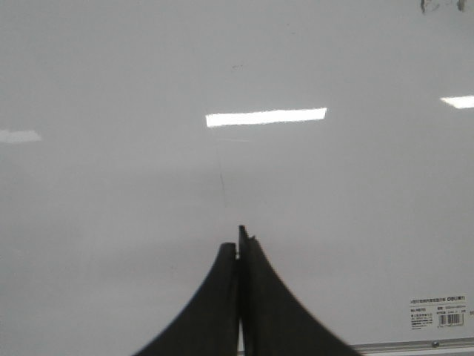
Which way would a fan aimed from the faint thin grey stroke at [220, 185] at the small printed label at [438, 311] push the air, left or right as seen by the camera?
right

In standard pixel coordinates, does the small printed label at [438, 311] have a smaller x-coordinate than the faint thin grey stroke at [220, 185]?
no

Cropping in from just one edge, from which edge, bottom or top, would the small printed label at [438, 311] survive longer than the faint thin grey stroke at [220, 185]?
top

